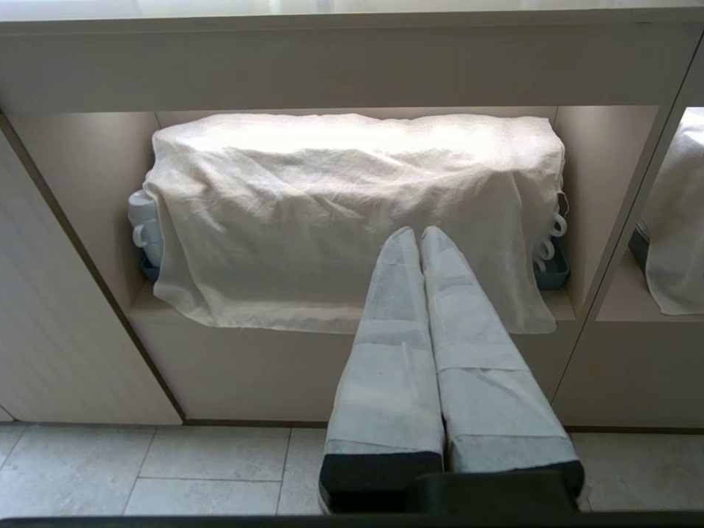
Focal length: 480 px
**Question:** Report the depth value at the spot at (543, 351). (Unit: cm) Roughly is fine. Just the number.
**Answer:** 87

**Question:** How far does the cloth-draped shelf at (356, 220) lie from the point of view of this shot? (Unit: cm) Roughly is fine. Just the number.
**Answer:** 82

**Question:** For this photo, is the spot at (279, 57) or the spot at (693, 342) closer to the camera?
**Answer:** spot at (279, 57)

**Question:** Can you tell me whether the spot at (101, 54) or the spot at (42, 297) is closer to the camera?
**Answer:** spot at (101, 54)

